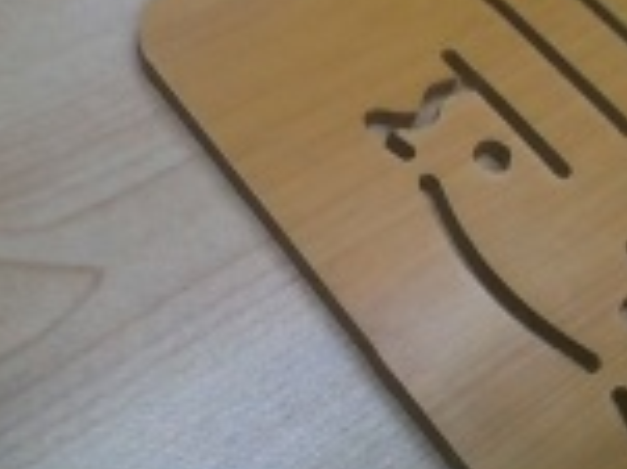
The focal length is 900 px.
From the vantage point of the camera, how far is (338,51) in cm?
14.8

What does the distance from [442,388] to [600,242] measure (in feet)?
0.117

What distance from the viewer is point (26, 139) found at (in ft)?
0.434

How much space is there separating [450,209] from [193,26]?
5.0 cm

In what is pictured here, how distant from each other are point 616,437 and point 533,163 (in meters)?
0.043

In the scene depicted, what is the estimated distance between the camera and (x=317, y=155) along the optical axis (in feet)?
0.451

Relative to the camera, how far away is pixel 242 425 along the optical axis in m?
0.117

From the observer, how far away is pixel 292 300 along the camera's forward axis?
0.419 ft

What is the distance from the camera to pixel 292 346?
0.124 meters

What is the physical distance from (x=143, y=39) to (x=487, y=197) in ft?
0.194

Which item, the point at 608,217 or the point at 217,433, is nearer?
the point at 217,433

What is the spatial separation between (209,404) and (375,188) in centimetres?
4.1

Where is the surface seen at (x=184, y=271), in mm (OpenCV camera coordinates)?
(-19, 5, 126)

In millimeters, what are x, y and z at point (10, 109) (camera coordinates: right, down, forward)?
(-47, -19, 134)

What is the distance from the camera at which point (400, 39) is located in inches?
5.97

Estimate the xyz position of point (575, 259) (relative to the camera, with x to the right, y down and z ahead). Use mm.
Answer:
(38, 4, 138)

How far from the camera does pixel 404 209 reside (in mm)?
136

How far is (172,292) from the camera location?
12.4 cm

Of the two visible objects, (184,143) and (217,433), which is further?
(184,143)

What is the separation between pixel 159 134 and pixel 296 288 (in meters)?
0.032
